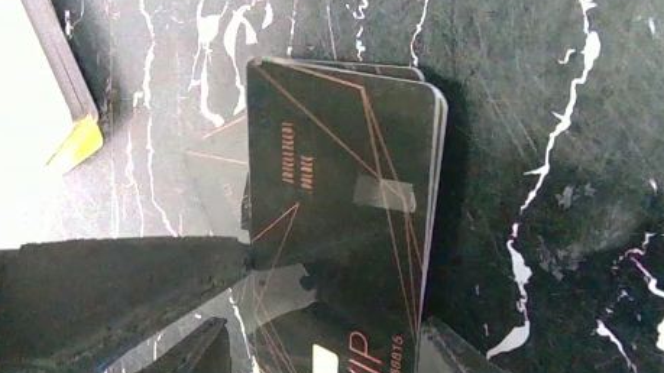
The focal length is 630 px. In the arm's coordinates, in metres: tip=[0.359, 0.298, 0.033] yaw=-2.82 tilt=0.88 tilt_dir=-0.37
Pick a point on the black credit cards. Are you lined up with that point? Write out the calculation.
Black credit cards: at (345, 204)
Going straight down, the gripper lands at: (344, 316)
Gap right in the image: about 0.001 m
Gap up in the image: about 0.029 m
Image right, in the arm's axes = (cos(yaw), sin(yaw)) = (cos(-2.82), sin(-2.82)) = (-0.949, -0.316)
Image up, in the arm's axes = (-sin(yaw), cos(yaw)) = (0.316, -0.949)
Move = gap right * image right + gap up * image up = 0.001 * (-0.949, -0.316) + 0.029 * (0.316, -0.949) = (0.008, -0.028) m
Target = tip + move = (0.359, 0.298) + (0.008, -0.028) = (0.367, 0.270) m
Length of the move = sqrt(0.008^2 + (-0.028)^2) = 0.029 m
Lined up (within 0.02 m)? 0.029 >= 0.02, so no
